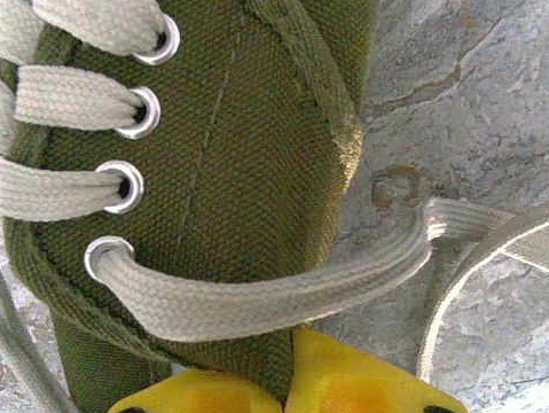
For this image, determine the depth of pixel (x=149, y=68). Report lengths in millimetres. Answer in a sentence. Pixel (x=149, y=68) sits about 71 millimetres away.
For this image, determine the depth of the shoe located at (x=244, y=142). Report lengths in millimetres. Answer in a sentence. The shoe located at (x=244, y=142) sits about 73 millimetres away.
For this image, determine the depth of pixel (x=42, y=327). Report lengths in millimetres. Answer in a sentence. Pixel (x=42, y=327) sits about 192 millimetres away.
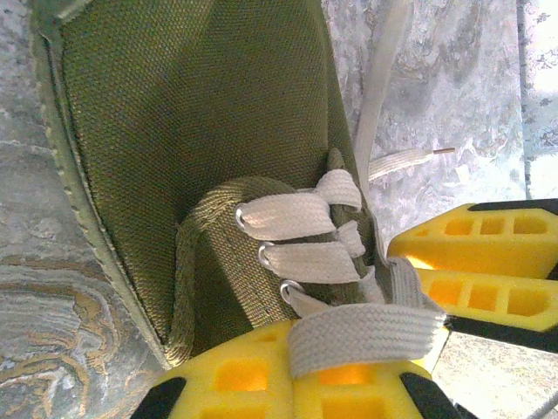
For this image, determine the depth of pixel (x=55, y=344). Report lengths in millimetres. Answer in a sentence. Pixel (x=55, y=344) sits about 101 millimetres away.
For this image, determine the depth of the olive shoe located at (x=200, y=131). Report lengths in millimetres. Answer in a sentence. The olive shoe located at (x=200, y=131) sits about 93 millimetres away.
For this image, determine the depth of pixel (x=39, y=295). Report lengths in millimetres. Answer in a sentence. Pixel (x=39, y=295) sits about 97 millimetres away.
